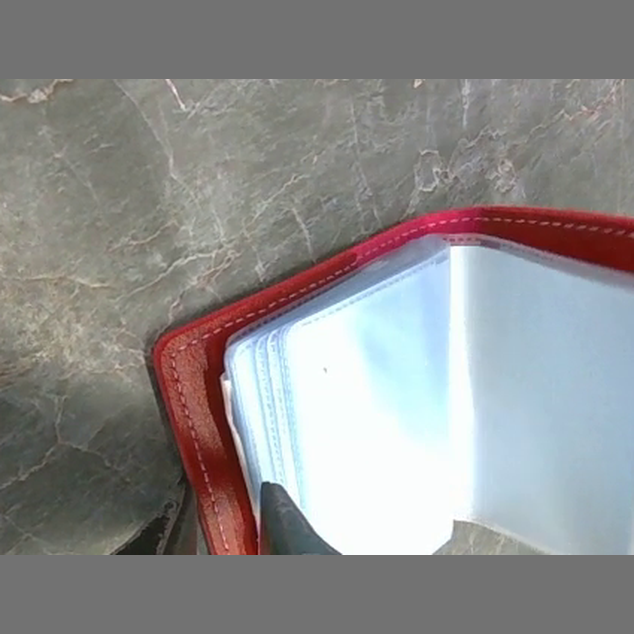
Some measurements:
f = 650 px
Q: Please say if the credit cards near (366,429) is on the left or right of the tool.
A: Right
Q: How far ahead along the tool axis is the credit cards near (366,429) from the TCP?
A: 2.2cm
